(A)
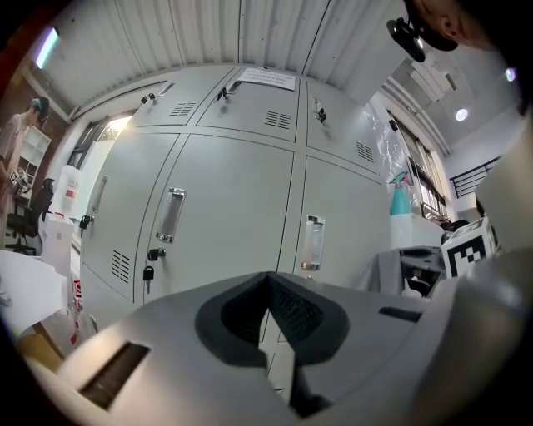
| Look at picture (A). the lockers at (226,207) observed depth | 0.229 m |
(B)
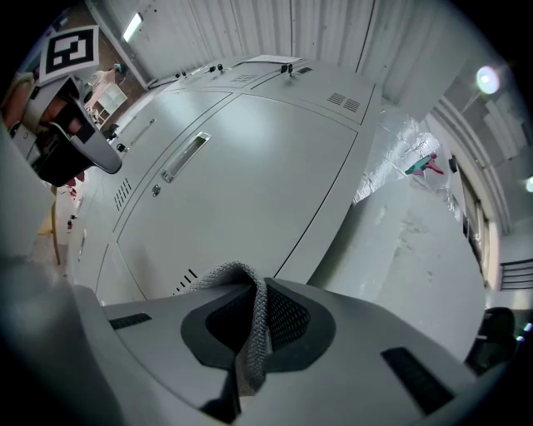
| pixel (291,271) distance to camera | 0.126 m |
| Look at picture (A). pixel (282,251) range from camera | 0.227 m |
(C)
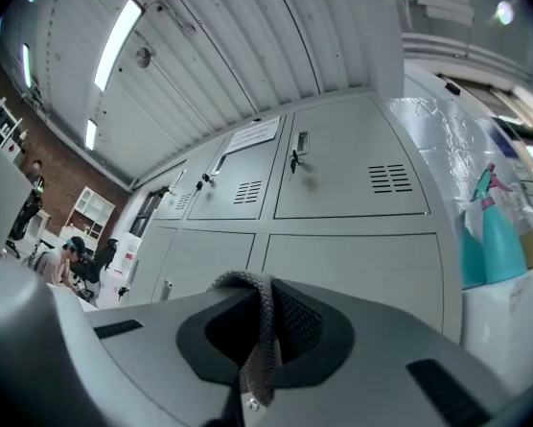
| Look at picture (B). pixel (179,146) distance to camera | 0.193 m |
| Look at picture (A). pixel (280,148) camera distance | 0.274 m |
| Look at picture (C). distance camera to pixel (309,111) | 0.420 m |
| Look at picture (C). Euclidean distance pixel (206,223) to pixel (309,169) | 0.279 m |
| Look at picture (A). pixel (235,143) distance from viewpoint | 0.261 m |
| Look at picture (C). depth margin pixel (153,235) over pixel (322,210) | 0.245 m |
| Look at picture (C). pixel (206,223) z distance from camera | 0.354 m |
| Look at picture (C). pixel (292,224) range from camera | 0.246 m |
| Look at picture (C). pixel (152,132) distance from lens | 1.903 m |
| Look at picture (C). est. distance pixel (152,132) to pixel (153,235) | 2.519 m |
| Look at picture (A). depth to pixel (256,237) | 0.225 m |
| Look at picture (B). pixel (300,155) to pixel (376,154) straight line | 0.269 m |
